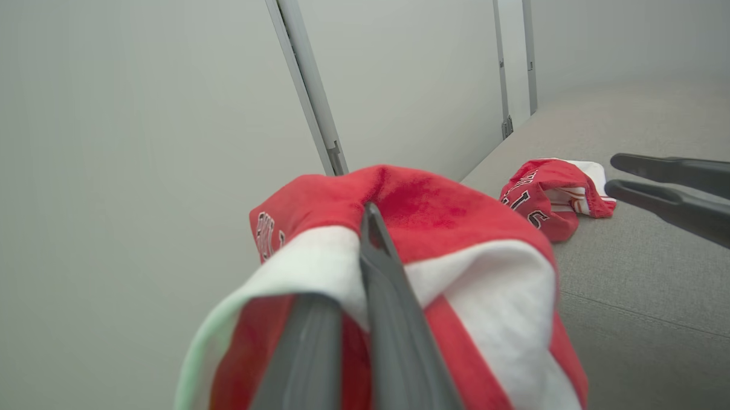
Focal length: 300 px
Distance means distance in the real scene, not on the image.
Query: Estimate the distance that separates the spot at [558, 124] and the spot at [292, 102].
Result: about 27.6 in
Query: how far between the spot at [425, 56] and the spot at [607, 357]
Result: about 35.7 in
Query: Looking at this photo, what's the depth of the spot at [490, 175]?
Result: about 25.2 in
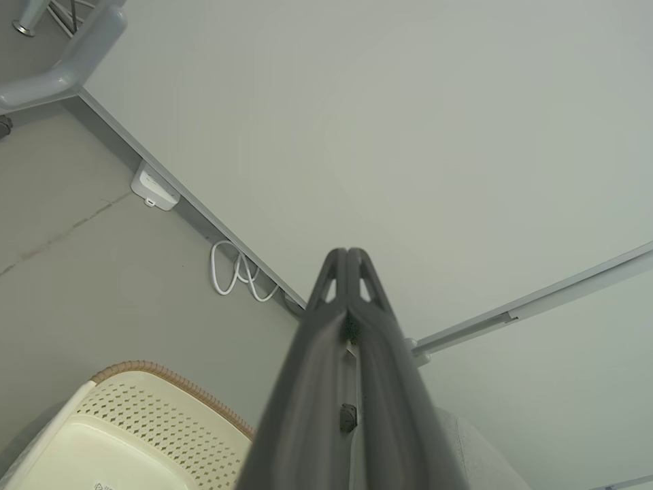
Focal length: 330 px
Query: Estimate the distance that separates the spot at [643, 297] and the spot at [9, 119].
Result: about 53.3 in
Query: how far between the spot at [128, 378] and the spot at [313, 57]
Result: about 21.5 in
Query: Looking at this photo, what's the depth of the spot at [128, 378]?
Result: about 16.6 in
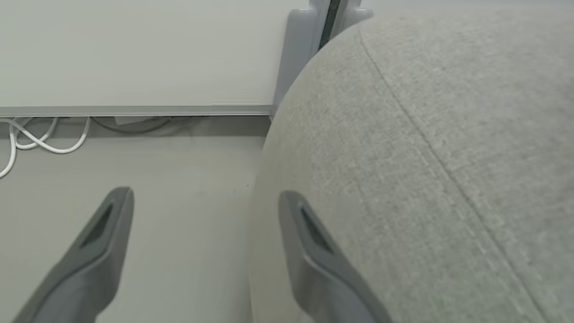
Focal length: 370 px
Query: Estimate the distance that separates the spot at [560, 223] and the spot at [35, 44].
Result: about 22.6 in
Query: how far between the spot at [380, 93] and the spot at [504, 71]
Result: about 2.0 in
Query: Looking at this photo, what's the depth of the spot at [329, 197]?
Result: about 7.1 in
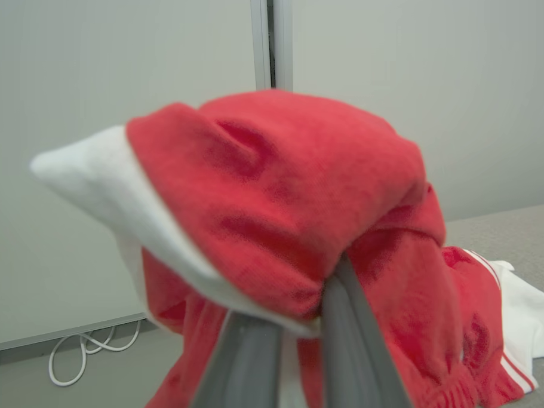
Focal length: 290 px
Query: Estimate the distance that separates the spot at [535, 199] and the spot at [411, 134].
Result: about 25.6 in
Query: how far between the spot at [24, 171] and the spot at [476, 126]
Result: about 41.1 in
Query: Looking at this photo, what's the depth of the spot at [535, 199]?
Result: about 36.6 in
